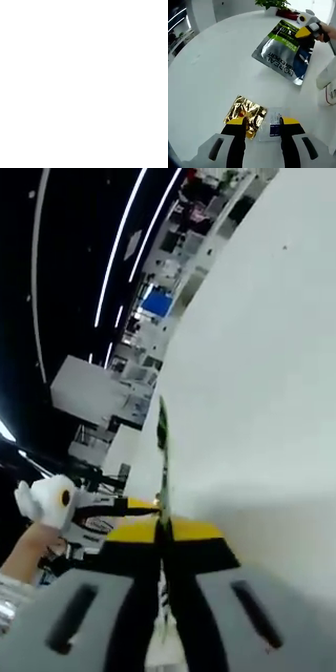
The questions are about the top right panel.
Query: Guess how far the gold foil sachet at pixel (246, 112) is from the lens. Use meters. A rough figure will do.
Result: 0.13 meters
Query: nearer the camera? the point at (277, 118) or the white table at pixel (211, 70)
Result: the point at (277, 118)
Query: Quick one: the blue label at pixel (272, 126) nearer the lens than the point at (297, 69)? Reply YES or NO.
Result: YES
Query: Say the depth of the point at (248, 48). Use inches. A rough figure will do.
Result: 9 inches
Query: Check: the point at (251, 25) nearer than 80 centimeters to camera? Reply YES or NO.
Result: YES
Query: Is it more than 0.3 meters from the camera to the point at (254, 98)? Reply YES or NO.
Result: NO
